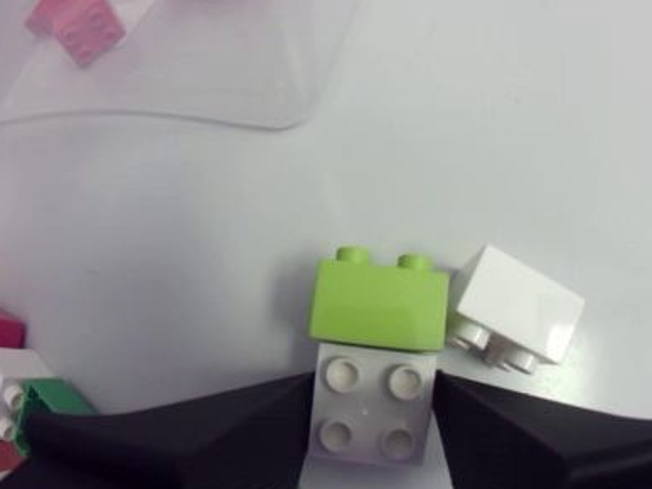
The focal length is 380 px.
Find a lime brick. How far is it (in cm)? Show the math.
Pixel: (381, 300)
Opposite edges: (314, 291), (446, 308)
Apparent span = sqrt((446 - 314)^2 + (308 - 291)^2) = 133 px
True span ≈ 3.1 cm
Depth = focal length * true span / apparent span = 380 * 3.1 / 133 = 8.9 cm
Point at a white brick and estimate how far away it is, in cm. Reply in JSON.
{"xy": [518, 309], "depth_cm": 9.0}
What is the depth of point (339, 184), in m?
0.127
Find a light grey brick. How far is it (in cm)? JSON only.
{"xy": [371, 407], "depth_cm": 11.2}
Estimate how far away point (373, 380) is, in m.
0.113
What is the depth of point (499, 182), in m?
0.129
